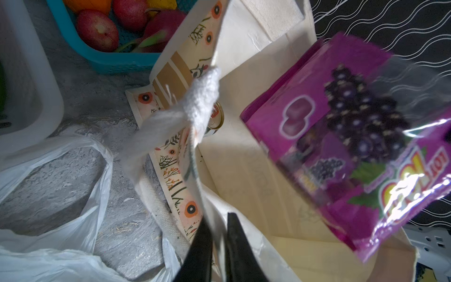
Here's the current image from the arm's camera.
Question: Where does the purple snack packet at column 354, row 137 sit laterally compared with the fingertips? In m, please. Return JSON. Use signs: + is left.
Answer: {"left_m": -0.107}

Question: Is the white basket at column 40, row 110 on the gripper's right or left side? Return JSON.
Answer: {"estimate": "left"}

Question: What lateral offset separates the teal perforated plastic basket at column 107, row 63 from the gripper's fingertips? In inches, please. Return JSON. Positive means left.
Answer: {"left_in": 5.2}

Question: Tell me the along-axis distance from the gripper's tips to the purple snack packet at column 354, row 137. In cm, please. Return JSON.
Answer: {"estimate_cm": 4.7}

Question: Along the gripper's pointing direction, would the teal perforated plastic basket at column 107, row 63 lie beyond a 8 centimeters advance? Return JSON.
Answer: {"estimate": true}

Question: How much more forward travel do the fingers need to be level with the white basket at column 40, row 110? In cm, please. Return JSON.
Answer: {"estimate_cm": 7.9}

